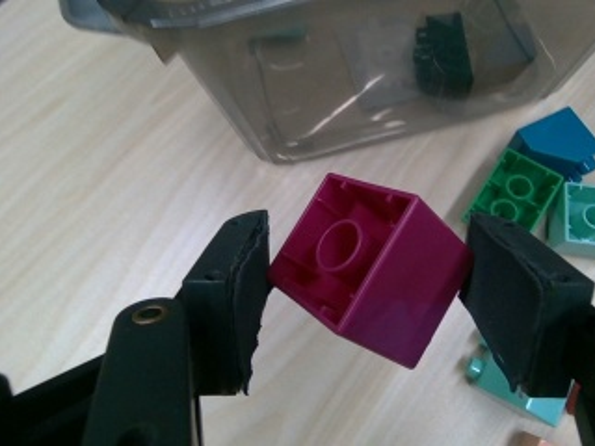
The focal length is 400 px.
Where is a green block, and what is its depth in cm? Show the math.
Location: (517, 192)
Edges: (487, 182), (542, 216)
Size in pixels = √((542 − 487)² + (216 − 182)²) = 65 px
True size ≈ 3.1 cm
Depth = focal length × true size ÷ size in pixels = 400 × 3.1 ÷ 65 = 19.1 cm
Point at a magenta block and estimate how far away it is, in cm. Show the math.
Location: (372, 264)
Edges: (335, 330), (412, 196)
Size in pixels = √((412 − 335)² + (330 − 196)²) = 155 px
True size ≈ 3.1 cm
Depth = focal length × true size ÷ size in pixels = 400 × 3.1 ÷ 155 = 8.0 cm
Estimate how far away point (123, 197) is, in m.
0.244
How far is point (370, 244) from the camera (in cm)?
8.8
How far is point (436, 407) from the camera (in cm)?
19.2
